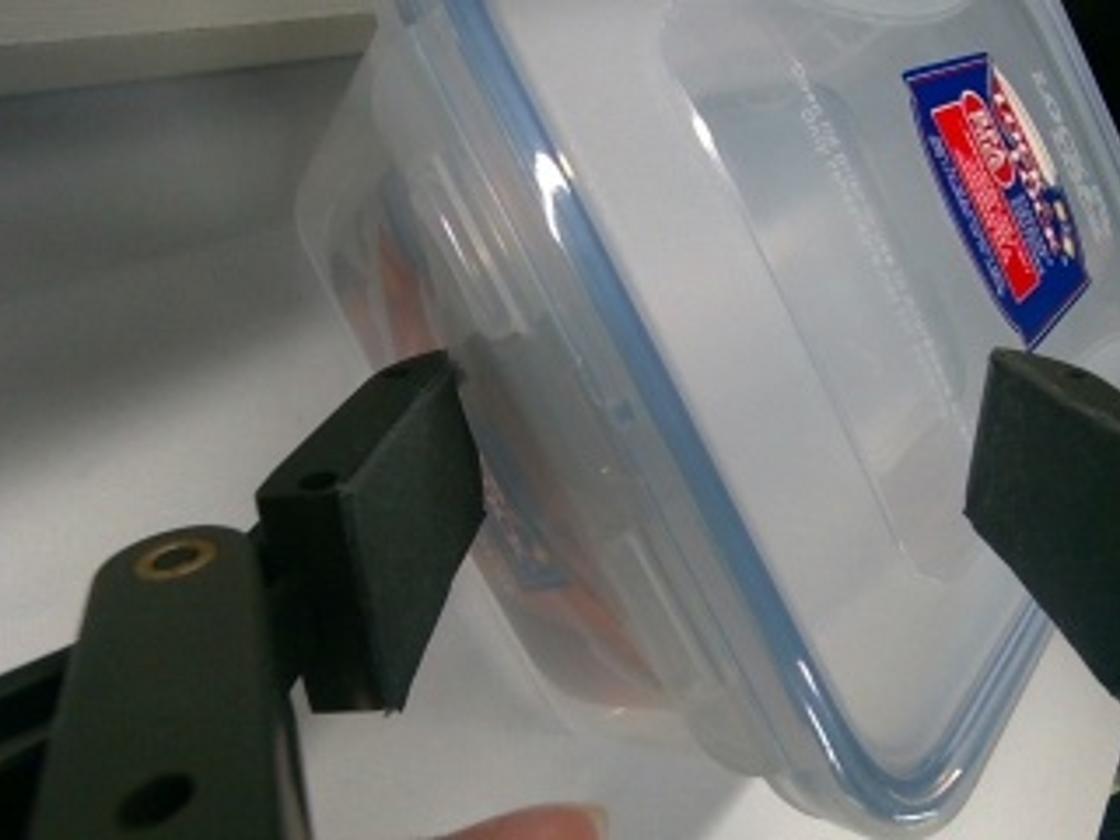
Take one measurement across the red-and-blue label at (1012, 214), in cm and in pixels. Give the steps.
Real size ≈ 4.7 cm
Opposite edges: (949, 63), (1057, 321)
Size in the image = √((1057 − 949)² + (321 − 63)²) = 280 px
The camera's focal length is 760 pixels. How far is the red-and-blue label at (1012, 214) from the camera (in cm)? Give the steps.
Depth = focal length × real size / size in the image = 760 × 4.7 / 280 = 12.8 cm
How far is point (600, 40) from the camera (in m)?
0.076
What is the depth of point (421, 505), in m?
0.077
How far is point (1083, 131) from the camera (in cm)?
17.5
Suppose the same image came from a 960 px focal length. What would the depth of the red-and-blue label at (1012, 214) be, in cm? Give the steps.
Depth = focal length × real size / size in the image = 960 × 4.7 / 280 = 16.1 cm
